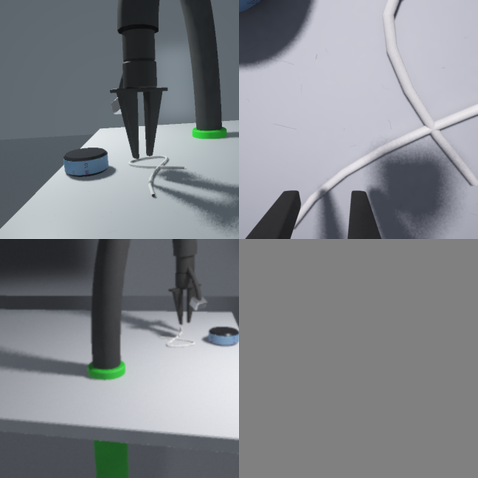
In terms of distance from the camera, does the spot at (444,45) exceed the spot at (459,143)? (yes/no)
No
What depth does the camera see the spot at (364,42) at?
About 0.101m.
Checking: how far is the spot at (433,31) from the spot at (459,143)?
approx 0.061m
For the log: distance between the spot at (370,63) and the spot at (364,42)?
About 0.010m.
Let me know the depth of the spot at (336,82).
I'd estimate 0.111m.
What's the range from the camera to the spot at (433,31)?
Depth: 0.096m.
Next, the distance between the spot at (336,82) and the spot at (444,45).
Roughly 0.053m.
